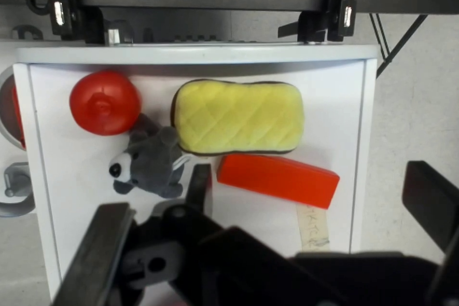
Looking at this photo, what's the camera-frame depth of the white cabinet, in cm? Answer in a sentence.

The distance from the camera to the white cabinet is 26.0 centimetres.

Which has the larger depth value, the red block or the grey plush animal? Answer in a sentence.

When the red block and the grey plush animal are compared by camera distance, the farther is the red block.

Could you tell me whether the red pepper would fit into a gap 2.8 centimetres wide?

no

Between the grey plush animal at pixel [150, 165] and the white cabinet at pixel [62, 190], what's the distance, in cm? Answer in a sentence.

A straight line from the grey plush animal to the white cabinet would be 9.2 centimetres long.

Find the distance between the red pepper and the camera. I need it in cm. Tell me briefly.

The red pepper sits 20.6 centimetres from the camera.

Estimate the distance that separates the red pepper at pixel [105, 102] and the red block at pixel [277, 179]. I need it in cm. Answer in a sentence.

The 3D distance between the red pepper and the red block comes to 13.4 centimetres.

